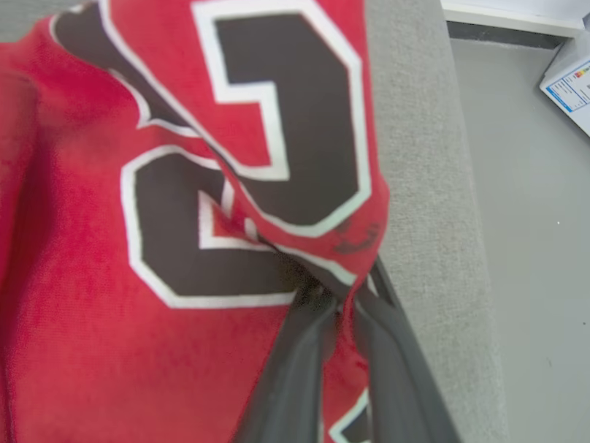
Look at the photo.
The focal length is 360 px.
<question>In three-dimensional space, how far apart are the grey floor at (569, 373) and the point at (409, 220)?</question>
<answer>24.1 inches</answer>
<question>How much distance separates the camera from the grey floor at (569, 373)?</question>
<answer>21.4 inches</answer>
<question>9 inches — is the point at (407, 269) closer than that to the camera? True or false?</question>
<answer>true</answer>
<question>Would the point at (532, 224) be farther from the viewpoint than the point at (447, 146)? True or false?</question>
<answer>true</answer>
<question>How far do you reckon the point at (447, 146) is from the point at (407, 269)?</question>
<answer>2.9 inches</answer>
<question>Quick one: depth of the point at (409, 220)?</question>
<answer>7.0 inches</answer>
<question>what is the distance from camera to the point at (537, 381) minus the distance to the point at (399, 168)</question>
<answer>13.6 inches</answer>
<question>Could you estimate how far the point at (566, 141) is from the camera?</question>
<answer>25.5 inches</answer>
